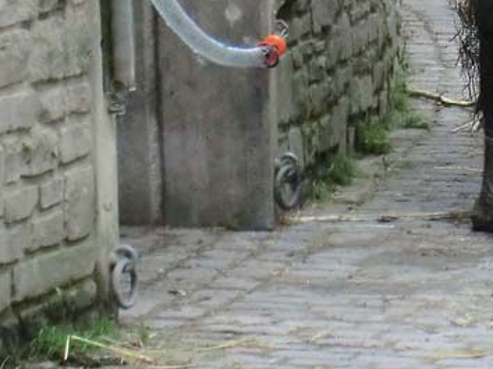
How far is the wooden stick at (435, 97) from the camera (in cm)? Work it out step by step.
Edges: (406, 92), (473, 107)
Actual span ≈ 22.9 cm
Apparent span = sqrt((473 - 406)^2 + (107 - 92)^2) = 69 px
Focal length ≈ 5490 px
Distance = focal length * actual span / apparent span = 5490 * 22.9 / 69 = 1822.0 cm
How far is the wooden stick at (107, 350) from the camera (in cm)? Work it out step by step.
Edges: (62, 347), (154, 359)
Actual span ≈ 19.8 cm
Apparent span = sqrt((154 - 62)^2 + (359 - 347)^2) = 93 px
Distance = focal length * actual span / apparent span = 5490 * 19.8 / 93 = 1168.8 cm
